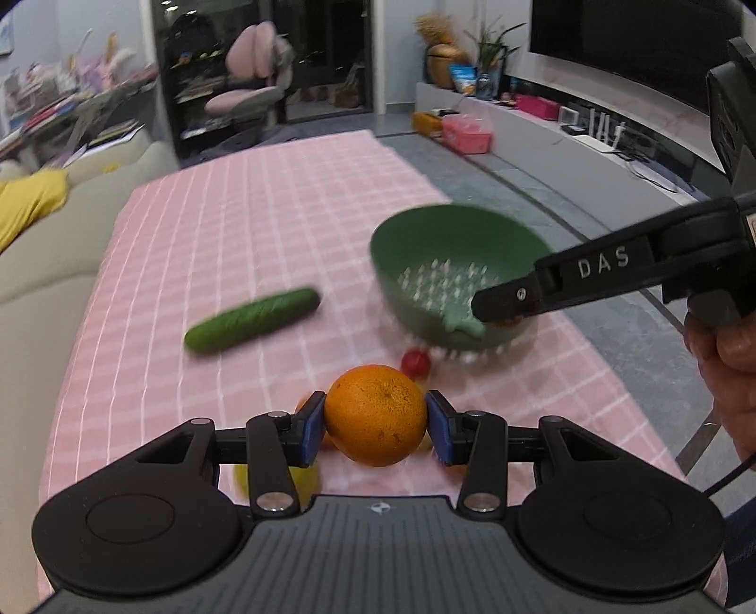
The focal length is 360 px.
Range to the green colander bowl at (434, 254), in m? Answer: Approximately 0.438 m.
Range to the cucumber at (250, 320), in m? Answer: Approximately 0.350 m.
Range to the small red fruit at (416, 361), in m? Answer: Approximately 0.321 m.
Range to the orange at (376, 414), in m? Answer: Approximately 0.125 m.
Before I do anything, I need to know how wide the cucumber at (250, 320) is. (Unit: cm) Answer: I'd say 3.7 cm.
